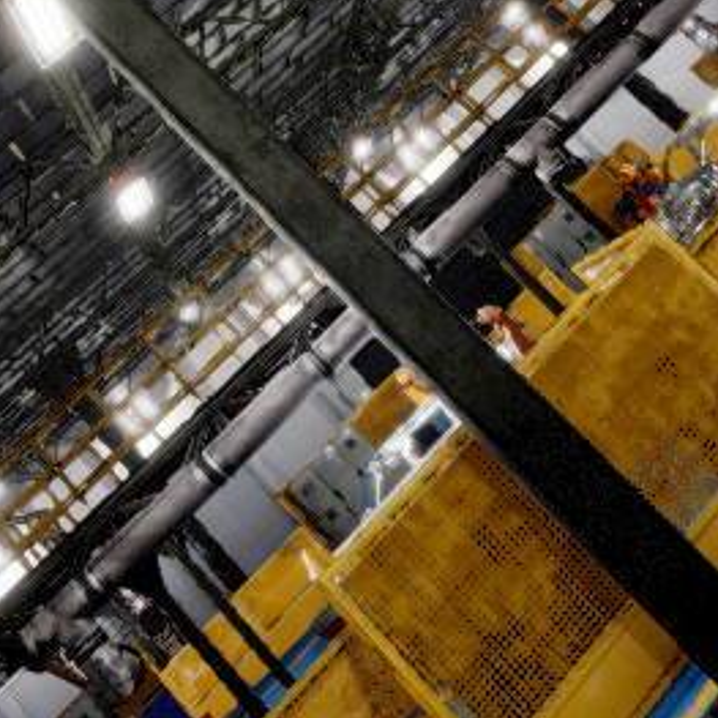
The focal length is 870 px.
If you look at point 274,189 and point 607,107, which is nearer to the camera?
point 274,189

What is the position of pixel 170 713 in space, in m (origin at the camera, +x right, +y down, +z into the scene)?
(-3.99, 6.97, 19.85)

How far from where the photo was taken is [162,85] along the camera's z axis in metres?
5.90

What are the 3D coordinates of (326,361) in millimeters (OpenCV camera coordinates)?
(-481, -64, 12108)

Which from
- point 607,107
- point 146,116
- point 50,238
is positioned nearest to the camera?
point 146,116

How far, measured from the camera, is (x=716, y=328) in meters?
7.55

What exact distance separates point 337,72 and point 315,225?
63.8 feet

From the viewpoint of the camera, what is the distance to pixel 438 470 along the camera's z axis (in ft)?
23.6

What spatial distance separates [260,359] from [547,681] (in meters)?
6.50

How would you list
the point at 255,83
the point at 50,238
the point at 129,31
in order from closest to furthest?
the point at 129,31, the point at 50,238, the point at 255,83

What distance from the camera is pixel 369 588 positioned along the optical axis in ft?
23.1

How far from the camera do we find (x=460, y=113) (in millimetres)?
38337

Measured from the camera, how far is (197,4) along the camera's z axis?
44.9 ft

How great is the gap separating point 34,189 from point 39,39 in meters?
7.00

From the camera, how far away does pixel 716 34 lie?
59.1 ft

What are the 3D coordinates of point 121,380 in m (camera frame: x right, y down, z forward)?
(-9.65, 0.64, 35.60)

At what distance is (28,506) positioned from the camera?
114ft

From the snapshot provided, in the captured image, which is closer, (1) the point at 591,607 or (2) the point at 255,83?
(1) the point at 591,607

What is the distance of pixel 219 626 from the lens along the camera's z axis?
19520 mm

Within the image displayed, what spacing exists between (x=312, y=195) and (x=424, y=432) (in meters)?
15.3

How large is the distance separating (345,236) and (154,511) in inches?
271

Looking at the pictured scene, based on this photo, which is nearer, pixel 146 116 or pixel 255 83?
pixel 146 116

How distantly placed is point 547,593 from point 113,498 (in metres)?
6.86
